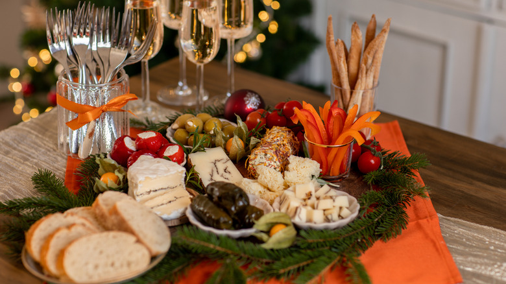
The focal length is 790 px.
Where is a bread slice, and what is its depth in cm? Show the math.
Position in the image: (49, 229)
Edges: (26, 244), (78, 216)
Span in the image = sqrt((78 - 26)^2 + (244 - 216)^2) = 59 px
Physical span ≈ 6.0 cm
Distance = focal length * physical span / span in the image = 790 * 6.0 / 59 = 80.3 cm
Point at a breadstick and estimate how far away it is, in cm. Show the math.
Position in the image: (333, 58)
Edges: (328, 16), (339, 102)
Span in the image = sqrt((339 - 328)^2 + (102 - 16)^2) = 87 px
Physical span ≈ 11.5 cm
Distance = focal length * physical span / span in the image = 790 * 11.5 / 87 = 104.4 cm
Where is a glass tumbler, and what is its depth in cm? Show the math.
Position in the image: (95, 128)
Edges: (78, 157), (121, 69)
Span in the image = sqrt((121 - 78)^2 + (157 - 69)^2) = 98 px
Physical span ≈ 12.5 cm
Distance = focal length * physical span / span in the image = 790 * 12.5 / 98 = 100.8 cm
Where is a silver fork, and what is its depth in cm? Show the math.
Position in the image: (90, 48)
Edges: (91, 5), (93, 82)
Span in the image = sqrt((93 - 91)^2 + (82 - 5)^2) = 77 px
Physical span ≈ 9.5 cm
Distance = focal length * physical span / span in the image = 790 * 9.5 / 77 = 97.5 cm
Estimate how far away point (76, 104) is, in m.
0.97
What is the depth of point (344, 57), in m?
1.03
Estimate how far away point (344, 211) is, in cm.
85.6
